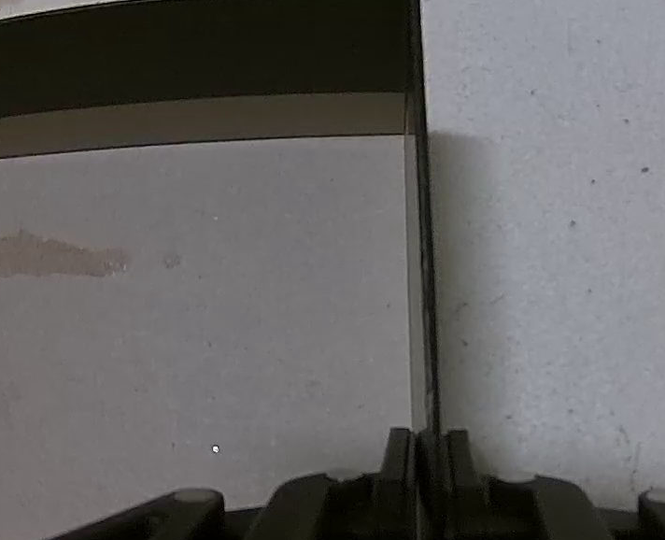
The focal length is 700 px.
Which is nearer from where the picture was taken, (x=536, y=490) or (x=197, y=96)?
(x=536, y=490)

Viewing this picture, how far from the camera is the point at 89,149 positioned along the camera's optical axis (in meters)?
0.215

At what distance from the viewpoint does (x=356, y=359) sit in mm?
189

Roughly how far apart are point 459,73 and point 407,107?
0.045 meters

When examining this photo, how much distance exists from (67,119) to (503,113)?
0.136 m

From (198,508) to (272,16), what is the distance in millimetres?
114

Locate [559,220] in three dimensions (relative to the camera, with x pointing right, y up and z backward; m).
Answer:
(0.067, 0.015, -0.199)

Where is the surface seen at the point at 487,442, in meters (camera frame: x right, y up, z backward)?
(0.041, -0.047, -0.181)

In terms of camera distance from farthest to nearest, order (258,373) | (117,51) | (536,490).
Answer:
(258,373) → (117,51) → (536,490)

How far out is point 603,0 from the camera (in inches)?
8.76

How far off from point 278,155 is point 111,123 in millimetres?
53

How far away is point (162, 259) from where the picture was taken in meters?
0.203

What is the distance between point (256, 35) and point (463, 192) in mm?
79

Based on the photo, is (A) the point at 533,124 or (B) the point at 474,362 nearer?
(B) the point at 474,362

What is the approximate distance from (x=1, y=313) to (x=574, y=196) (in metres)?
0.183

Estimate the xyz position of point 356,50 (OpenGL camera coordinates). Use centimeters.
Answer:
(0.5, 5.4, -16.7)

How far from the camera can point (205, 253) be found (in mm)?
202

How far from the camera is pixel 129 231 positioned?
207 millimetres

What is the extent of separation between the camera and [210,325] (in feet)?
0.641

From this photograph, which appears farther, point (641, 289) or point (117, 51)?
point (641, 289)

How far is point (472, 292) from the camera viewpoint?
194 mm

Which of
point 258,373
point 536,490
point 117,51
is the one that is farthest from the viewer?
point 258,373

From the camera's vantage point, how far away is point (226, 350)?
0.632 feet
